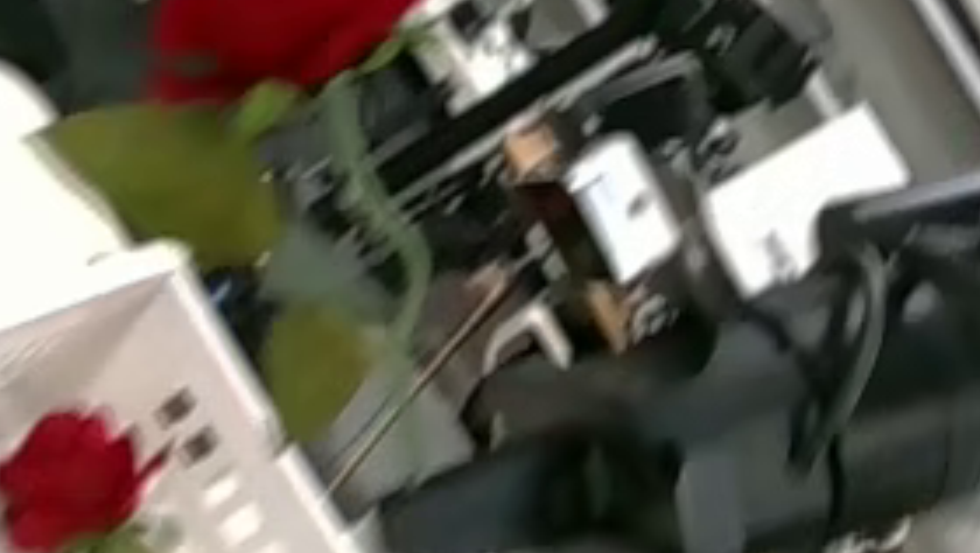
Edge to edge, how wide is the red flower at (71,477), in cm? Around 7.5cm, I'd say.
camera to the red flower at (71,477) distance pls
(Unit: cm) Around 66.3cm.
